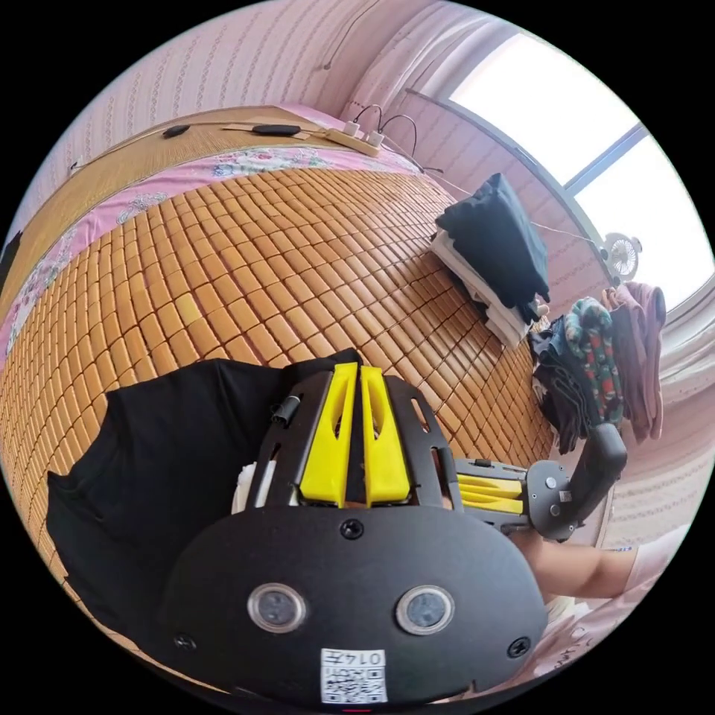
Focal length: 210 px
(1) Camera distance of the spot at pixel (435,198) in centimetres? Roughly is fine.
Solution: 49 centimetres, roughly.
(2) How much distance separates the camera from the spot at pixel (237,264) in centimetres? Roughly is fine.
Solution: It's about 21 centimetres away.
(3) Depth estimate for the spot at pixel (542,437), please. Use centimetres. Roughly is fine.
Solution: Roughly 35 centimetres from the viewpoint.
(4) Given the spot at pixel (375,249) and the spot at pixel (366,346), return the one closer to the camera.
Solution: The spot at pixel (366,346) is closer to the camera.
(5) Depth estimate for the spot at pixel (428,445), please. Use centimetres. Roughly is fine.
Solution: It's 7 centimetres away.
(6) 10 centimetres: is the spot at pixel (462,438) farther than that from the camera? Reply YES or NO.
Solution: YES
